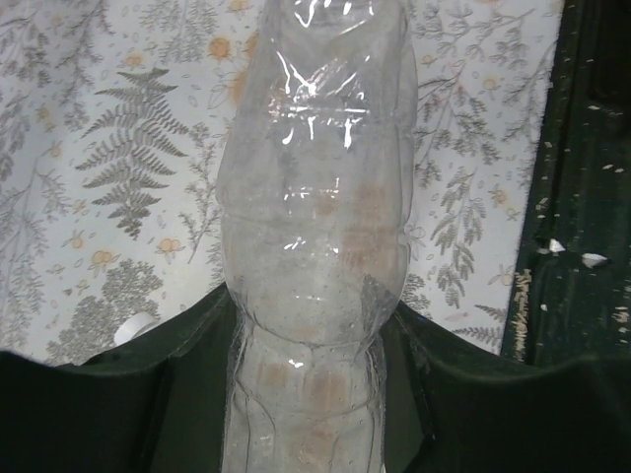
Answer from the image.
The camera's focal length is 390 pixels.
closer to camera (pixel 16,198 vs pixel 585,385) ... pixel 585,385
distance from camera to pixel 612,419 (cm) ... 3.0
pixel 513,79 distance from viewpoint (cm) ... 31.3
